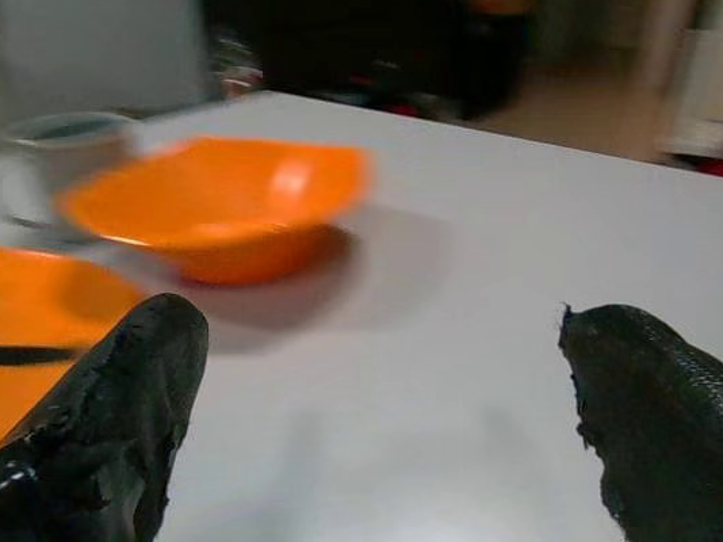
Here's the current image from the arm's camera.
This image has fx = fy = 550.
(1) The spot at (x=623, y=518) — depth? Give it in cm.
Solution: 8.4 centimeters
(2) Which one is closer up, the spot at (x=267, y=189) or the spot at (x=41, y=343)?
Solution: the spot at (x=41, y=343)
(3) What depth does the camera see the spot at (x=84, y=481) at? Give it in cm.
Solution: 5.9 centimeters
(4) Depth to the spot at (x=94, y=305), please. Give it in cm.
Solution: 32.0 centimeters
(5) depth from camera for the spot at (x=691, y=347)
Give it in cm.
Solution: 7.6 centimeters
